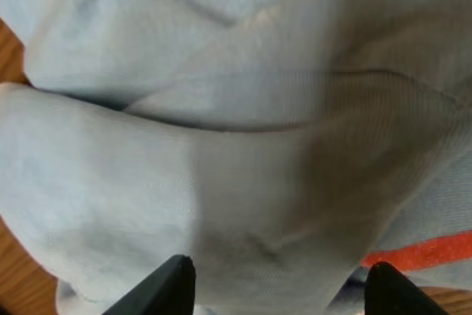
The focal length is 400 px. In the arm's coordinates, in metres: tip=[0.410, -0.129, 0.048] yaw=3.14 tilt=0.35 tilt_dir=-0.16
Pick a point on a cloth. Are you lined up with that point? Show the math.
Cloth: at (348, 92)
Spot straight below the gripper: (302, 231)
Error right in the picture ≈ 0.008 m
Error up in the picture ≈ 0.038 m
Picture right, in the arm's axes = (cos(yaw), sin(yaw)) = (cos(3.14), sin(3.14)) = (-1.000, 0.002)
Picture up, in the arm's axes = (-sin(yaw), cos(yaw)) = (-0.002, -1.000)
Move = error right * picture right + error up * picture up = 0.008 * (-1.000, 0.002) + 0.038 * (-0.002, -1.000) = (-0.008, -0.038) m
Target = tip + move = (0.410, -0.129) + (-0.008, -0.038) = (0.402, -0.167) m
Distance to move = sqrt((-0.008)^2 + (-0.038)^2) = 0.039 m
Lined up (within 0.02 m)? 0.039 >= 0.02, so no
